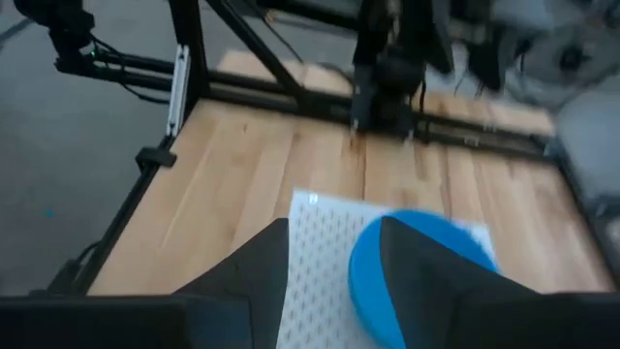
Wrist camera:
What's the spatial distance between the blue bowl at <370, 275> and the spot at <384, 109>? -> Around 16.4 inches
Looking at this photo, what's the depth of the spot at <122, 172>? -> Around 57.8 inches
Looking at this photo, what's the depth of the spot at <384, 109>? -> Around 23.1 inches
Tell me how far into the scene the blue bowl at <370, 275> sits, measured from the camera. -> Around 9.2 inches
How do the spot at <419, 157> and the spot at <208, 188> compare, which is closer to the camera? -> The spot at <208, 188>
How far into the scene is the spot at <134, 83>, counting from the camera? -> Around 24.2 inches
What's the depth to the spot at <19, 88>? -> Around 68.2 inches
